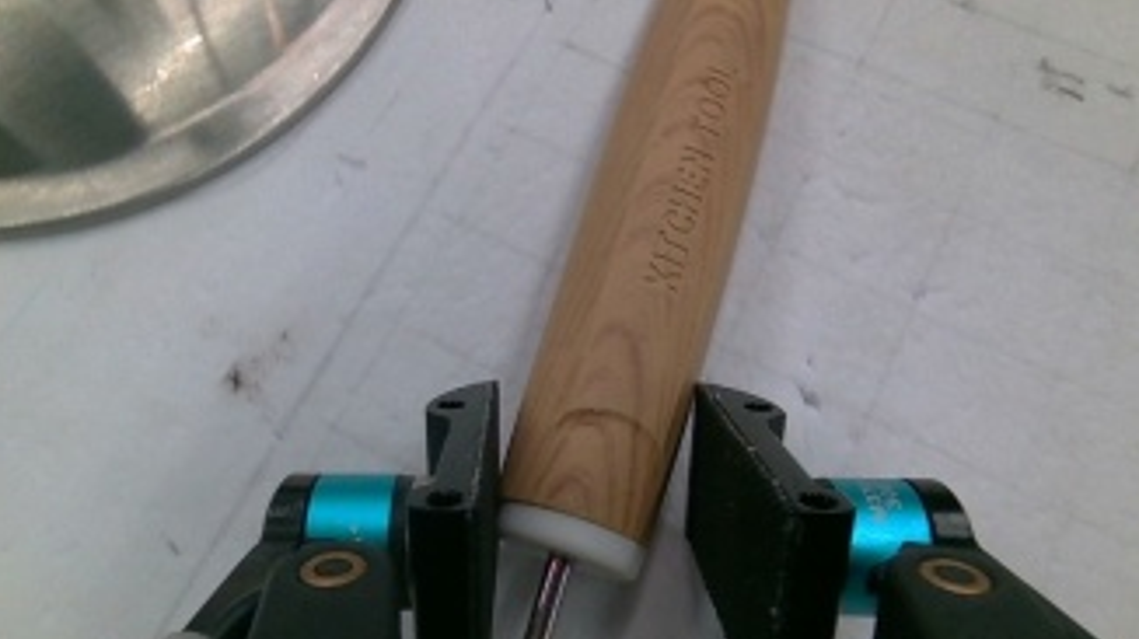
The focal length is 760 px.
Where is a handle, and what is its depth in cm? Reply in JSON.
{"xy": [620, 357], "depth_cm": 9.6}
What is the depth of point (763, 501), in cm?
7.6
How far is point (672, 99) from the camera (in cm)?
11.9
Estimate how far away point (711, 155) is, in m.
0.116
